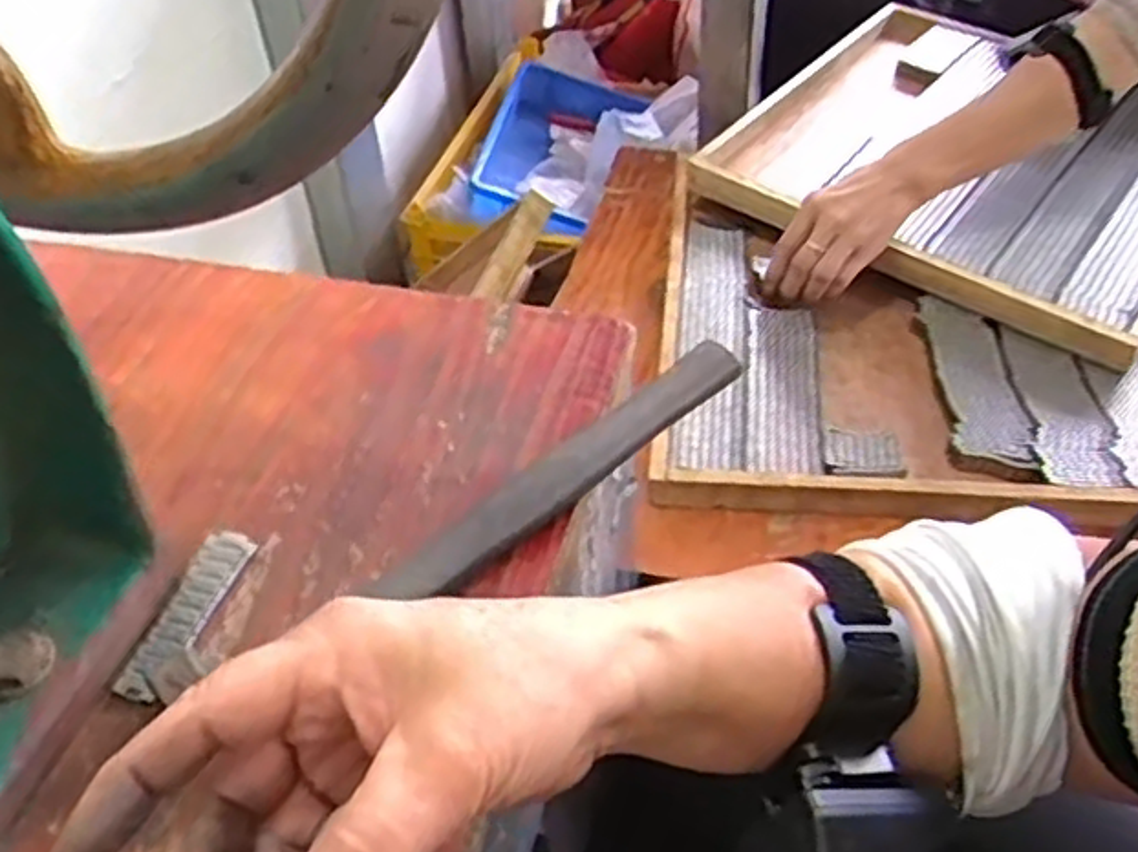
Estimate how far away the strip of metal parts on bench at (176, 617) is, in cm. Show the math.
Edge pixels: (248, 536), (142, 704)
Real span ≈ 7.7 cm
Span in the image = √((248 − 142)² + (704 − 536)²) = 199 px
Focal length ≈ 1060 px
Depth = focal length × real span / span in the image = 1060 × 7.7 / 199 = 41.0 cm
